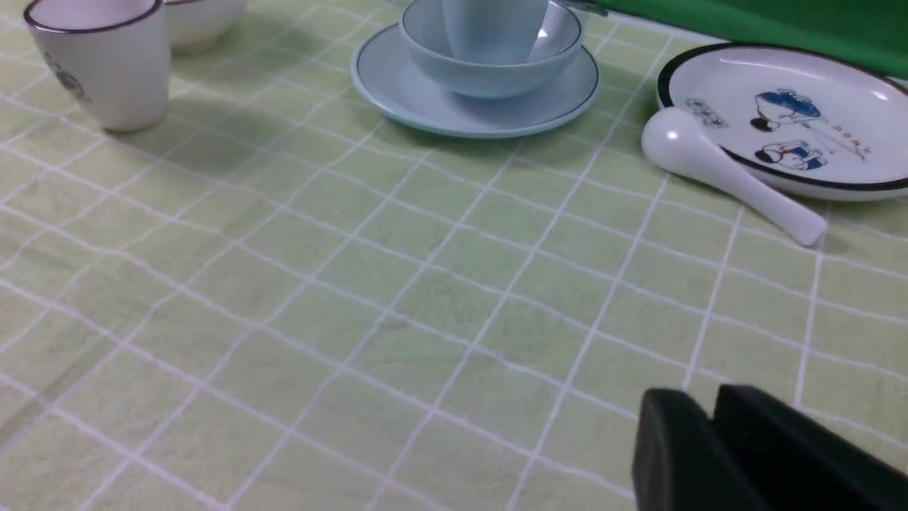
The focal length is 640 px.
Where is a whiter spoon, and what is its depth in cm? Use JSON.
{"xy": [682, 150], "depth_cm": 40.7}
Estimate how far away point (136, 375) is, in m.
0.293
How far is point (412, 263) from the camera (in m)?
0.353
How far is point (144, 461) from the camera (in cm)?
26.2
